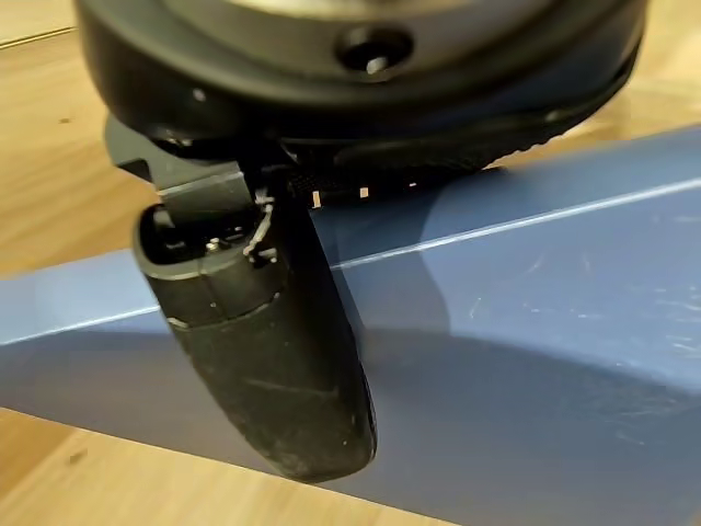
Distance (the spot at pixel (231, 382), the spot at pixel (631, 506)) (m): 0.17
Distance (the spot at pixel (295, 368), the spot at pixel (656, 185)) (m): 0.08
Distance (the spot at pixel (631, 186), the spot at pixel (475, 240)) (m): 0.03
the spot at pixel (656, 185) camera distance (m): 0.06
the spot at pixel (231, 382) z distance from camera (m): 0.07
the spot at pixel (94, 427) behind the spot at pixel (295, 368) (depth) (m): 0.06
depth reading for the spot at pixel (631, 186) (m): 0.06
